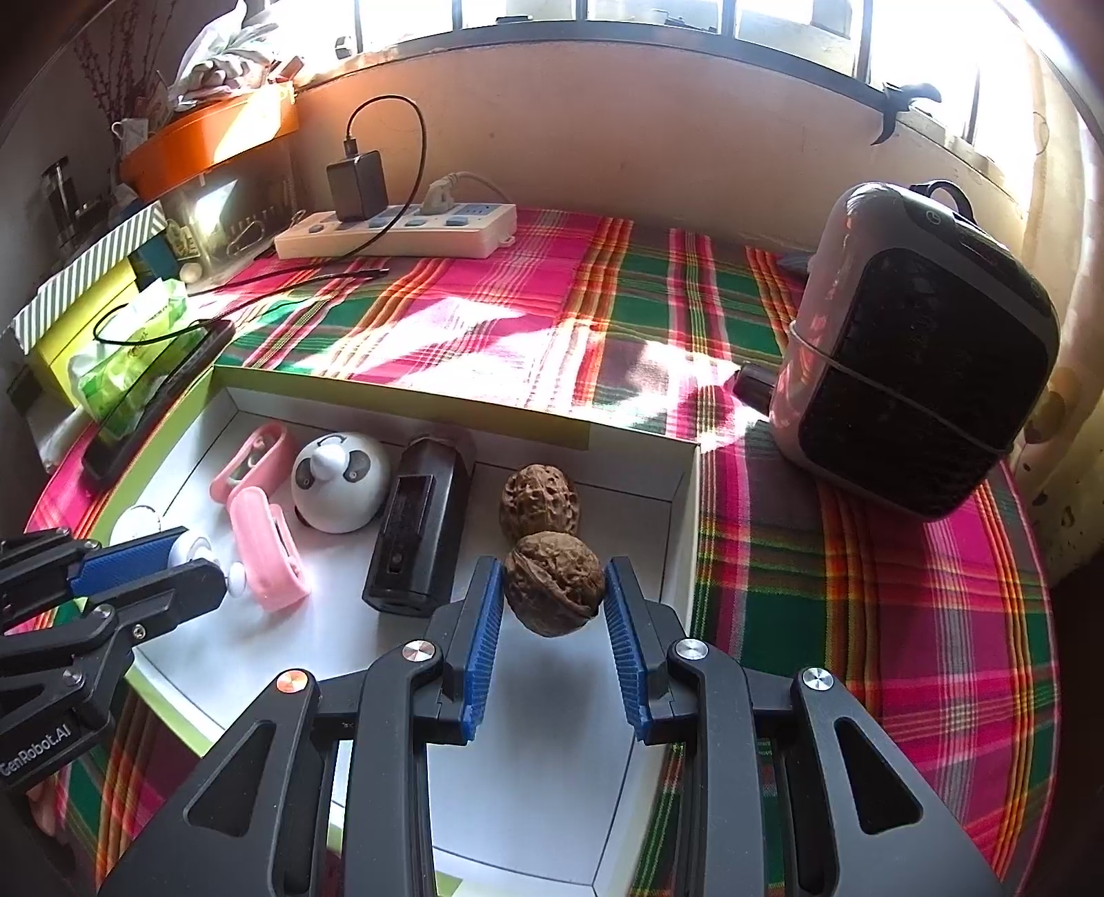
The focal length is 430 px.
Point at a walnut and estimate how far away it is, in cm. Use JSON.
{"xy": [553, 577], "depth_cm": 10.9}
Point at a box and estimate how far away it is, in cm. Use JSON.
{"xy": [542, 804], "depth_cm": 9.5}
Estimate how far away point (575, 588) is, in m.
0.108
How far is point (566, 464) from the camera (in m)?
0.158
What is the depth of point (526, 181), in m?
0.383
